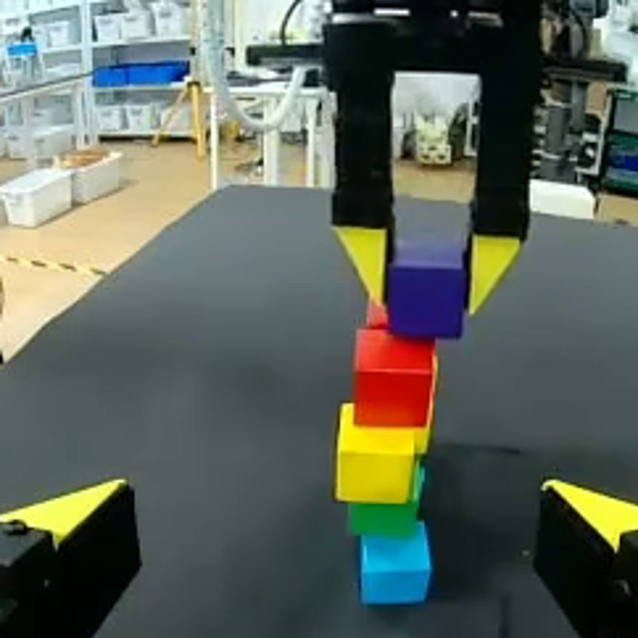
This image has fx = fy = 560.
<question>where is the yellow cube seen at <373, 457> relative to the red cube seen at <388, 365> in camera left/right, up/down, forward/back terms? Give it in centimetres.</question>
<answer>0.6 to the left / 3.6 down / 0.2 back</answer>
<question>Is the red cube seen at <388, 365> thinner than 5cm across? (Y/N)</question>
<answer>Y</answer>
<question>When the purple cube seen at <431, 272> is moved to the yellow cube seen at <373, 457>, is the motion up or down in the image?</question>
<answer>down</answer>
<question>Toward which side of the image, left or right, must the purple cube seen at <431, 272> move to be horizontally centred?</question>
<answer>left</answer>
